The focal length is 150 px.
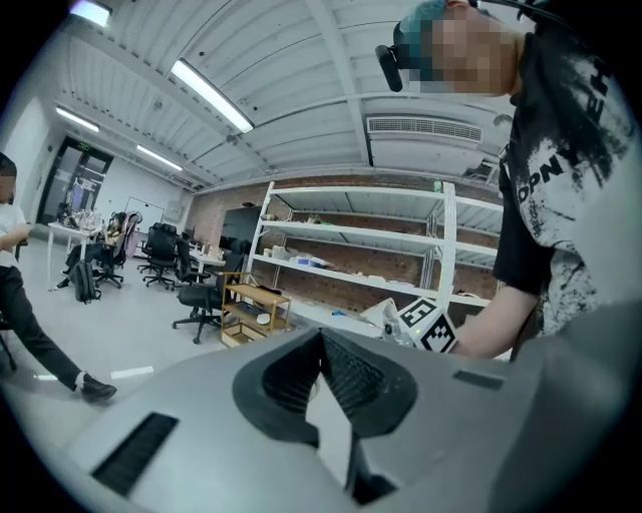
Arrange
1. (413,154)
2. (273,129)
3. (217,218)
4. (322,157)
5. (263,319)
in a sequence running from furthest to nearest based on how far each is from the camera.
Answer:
(217,218)
(322,157)
(273,129)
(413,154)
(263,319)

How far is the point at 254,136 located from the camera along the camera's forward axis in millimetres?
2031

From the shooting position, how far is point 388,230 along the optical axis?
182.3 centimetres

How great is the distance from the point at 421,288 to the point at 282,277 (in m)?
1.89

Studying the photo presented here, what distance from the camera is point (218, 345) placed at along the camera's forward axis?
51.47 inches

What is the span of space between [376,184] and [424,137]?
886 mm

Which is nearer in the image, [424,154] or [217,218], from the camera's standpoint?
[424,154]

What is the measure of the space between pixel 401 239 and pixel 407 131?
121.5 centimetres

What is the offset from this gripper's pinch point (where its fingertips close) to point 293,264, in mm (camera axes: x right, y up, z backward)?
(-279, -24, -1453)

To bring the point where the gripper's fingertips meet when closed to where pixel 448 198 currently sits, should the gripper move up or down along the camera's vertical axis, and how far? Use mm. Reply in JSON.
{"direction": "up", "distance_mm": 557}

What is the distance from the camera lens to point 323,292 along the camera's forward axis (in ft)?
6.64

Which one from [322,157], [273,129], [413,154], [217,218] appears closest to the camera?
[413,154]

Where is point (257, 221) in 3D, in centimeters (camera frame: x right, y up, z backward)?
(-91.5, 51.4, -211.3)

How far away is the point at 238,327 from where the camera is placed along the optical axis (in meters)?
1.59

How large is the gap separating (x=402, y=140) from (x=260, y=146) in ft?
7.63

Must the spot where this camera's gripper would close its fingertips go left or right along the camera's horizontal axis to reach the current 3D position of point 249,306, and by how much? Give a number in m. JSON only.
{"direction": "left", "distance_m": 0.779}

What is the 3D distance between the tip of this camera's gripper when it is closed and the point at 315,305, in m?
1.82

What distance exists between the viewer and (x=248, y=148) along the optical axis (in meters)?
2.27

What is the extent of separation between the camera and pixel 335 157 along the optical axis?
7.595 feet

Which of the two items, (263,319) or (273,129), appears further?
(273,129)

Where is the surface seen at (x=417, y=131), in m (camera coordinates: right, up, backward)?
(1.029, 1.312, -1.148)

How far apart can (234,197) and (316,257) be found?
8.815 ft

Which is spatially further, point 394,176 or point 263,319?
point 394,176

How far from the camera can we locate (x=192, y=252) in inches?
101.72

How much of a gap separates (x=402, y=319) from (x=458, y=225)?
2026 millimetres

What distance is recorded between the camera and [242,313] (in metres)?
1.34

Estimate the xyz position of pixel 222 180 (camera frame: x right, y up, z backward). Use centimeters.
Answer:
(-283.6, 222.2, -371.3)
